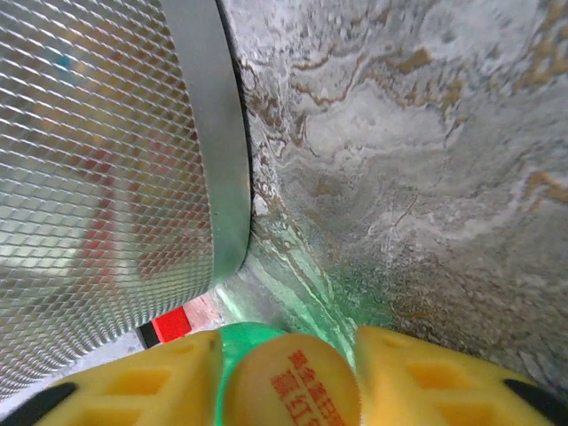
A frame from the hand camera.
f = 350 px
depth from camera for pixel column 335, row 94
About 79 mm.
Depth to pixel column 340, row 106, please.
Depth: 79 mm.
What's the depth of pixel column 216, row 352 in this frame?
About 84 mm from the camera.
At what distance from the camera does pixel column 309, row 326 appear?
Approximately 130 mm.
